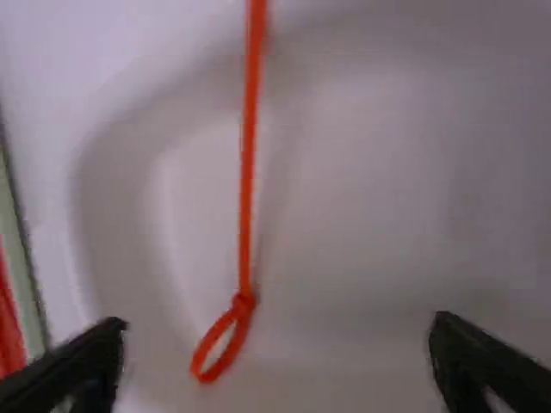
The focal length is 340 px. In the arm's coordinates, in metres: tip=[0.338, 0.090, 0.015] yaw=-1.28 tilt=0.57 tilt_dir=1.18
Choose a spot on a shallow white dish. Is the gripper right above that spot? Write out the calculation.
Shallow white dish: at (120, 172)
Going straight down, the gripper lands at: (331, 284)
Offset right in the image: about -0.096 m
Offset up in the image: about 0.048 m
Image right, in the arm's axes = (cos(yaw), sin(yaw)) = (cos(-1.28), sin(-1.28)) = (0.287, -0.958)
Image up, in the arm's axes = (-sin(yaw), cos(yaw)) = (0.958, 0.287)
Move = offset right * image right + offset up * image up = -0.096 * (0.287, -0.958) + 0.048 * (0.958, 0.287) = (0.018, 0.106) m
New position = tip + move = (0.338, 0.090) + (0.018, 0.106) = (0.356, 0.196) m
Distance to move = sqrt(0.018^2 + 0.106^2) = 0.108 m
Lined up (within 0.02 m)? 0.108 >= 0.02, so no
